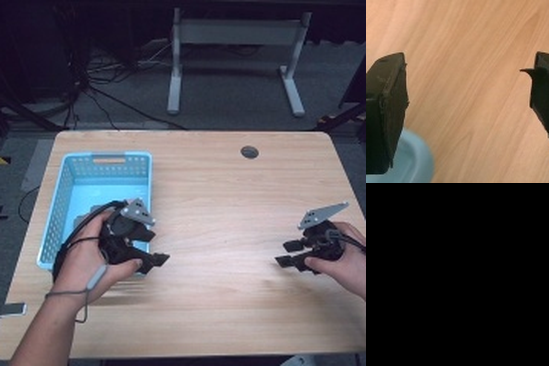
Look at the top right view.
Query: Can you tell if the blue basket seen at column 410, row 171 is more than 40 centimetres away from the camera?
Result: Nope.
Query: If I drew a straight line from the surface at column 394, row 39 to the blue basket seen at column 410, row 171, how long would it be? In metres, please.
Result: 0.121 metres.
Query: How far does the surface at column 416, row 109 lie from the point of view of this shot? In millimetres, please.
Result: 234 millimetres.
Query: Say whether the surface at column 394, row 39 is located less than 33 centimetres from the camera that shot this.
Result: Yep.
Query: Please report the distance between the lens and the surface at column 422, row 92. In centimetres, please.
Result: 23.9 centimetres.
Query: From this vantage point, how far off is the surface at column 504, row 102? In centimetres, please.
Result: 24.6 centimetres.
